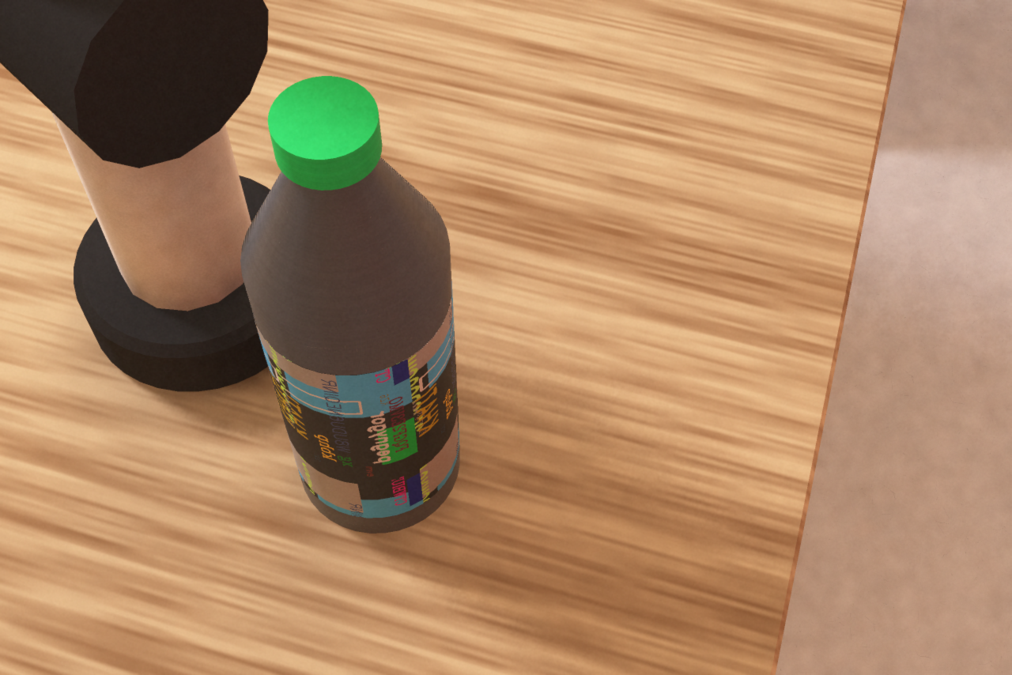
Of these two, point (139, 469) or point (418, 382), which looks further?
point (139, 469)

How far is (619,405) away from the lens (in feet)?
1.766

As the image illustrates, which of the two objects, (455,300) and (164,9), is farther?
(455,300)

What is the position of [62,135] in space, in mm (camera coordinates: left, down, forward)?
(155, -71, 451)

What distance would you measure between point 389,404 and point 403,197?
7.7 cm

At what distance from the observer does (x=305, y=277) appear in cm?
37.5

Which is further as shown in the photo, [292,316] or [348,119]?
[292,316]

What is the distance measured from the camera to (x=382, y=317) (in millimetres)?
383

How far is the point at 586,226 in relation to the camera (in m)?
0.587

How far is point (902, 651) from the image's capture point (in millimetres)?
1297

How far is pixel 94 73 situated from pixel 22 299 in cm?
21.5

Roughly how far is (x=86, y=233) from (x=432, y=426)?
0.190 meters

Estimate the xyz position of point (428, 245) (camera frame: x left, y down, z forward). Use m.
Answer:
(0.024, -0.028, 0.389)

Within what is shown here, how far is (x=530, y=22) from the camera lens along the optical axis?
0.656 m

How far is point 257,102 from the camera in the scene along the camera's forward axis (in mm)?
626

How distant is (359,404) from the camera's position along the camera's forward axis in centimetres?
41.8

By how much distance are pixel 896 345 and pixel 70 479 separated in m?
1.158

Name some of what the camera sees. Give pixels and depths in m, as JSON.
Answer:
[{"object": "bottle", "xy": [355, 313], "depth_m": 0.380}]
